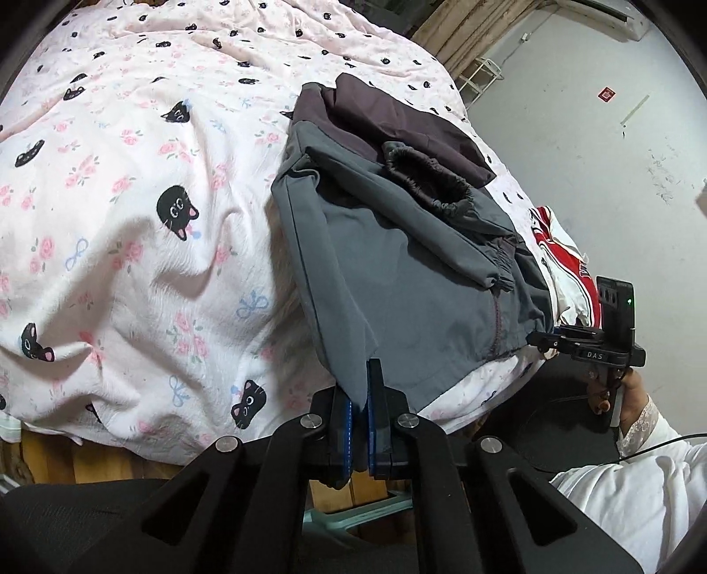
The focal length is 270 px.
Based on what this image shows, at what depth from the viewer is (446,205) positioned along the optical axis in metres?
0.184

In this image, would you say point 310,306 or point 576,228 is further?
point 576,228

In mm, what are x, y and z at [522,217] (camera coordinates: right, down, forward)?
(378, -184, 502)

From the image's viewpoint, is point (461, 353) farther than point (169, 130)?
Yes

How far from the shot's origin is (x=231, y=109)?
0.622 ft

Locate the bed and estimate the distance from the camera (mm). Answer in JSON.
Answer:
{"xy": [133, 220], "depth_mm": 92}

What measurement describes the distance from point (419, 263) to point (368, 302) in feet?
0.180

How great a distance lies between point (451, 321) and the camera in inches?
7.62

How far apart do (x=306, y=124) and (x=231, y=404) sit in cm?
19.3

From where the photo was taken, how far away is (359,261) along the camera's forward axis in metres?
0.158

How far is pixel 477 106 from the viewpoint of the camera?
5.360ft

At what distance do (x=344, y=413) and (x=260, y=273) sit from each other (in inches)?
3.14

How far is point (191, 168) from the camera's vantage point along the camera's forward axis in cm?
12.8

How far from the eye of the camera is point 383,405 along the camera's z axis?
0.284ft

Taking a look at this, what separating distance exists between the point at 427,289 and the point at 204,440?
17.3 cm

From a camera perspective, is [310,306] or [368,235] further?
[368,235]

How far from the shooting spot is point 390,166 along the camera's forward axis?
18.3 cm

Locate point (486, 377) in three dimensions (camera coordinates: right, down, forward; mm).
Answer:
(146, 86, 263)
